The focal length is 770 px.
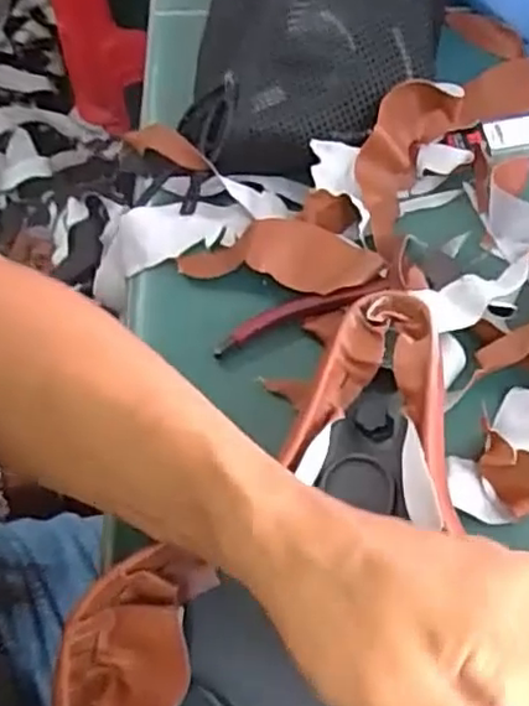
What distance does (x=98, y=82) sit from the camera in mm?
1430

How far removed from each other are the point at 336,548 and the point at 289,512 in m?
0.022

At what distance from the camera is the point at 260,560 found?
0.759 ft

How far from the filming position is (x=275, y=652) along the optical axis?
0.974ft

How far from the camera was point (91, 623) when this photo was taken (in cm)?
29.1

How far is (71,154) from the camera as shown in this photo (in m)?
1.380

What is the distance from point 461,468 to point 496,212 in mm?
141

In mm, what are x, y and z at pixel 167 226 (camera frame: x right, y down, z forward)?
(-50, -70, 433)

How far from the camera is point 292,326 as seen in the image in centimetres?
40.4

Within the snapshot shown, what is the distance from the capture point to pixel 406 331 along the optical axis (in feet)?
1.143

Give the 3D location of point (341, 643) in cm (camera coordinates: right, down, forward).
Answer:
(2.2, 8.0, 21.1)

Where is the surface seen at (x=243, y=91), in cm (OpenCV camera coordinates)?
(-0.9, -14.4, 42.6)

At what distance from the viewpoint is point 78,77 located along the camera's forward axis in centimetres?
144.6

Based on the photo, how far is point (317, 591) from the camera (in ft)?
0.712
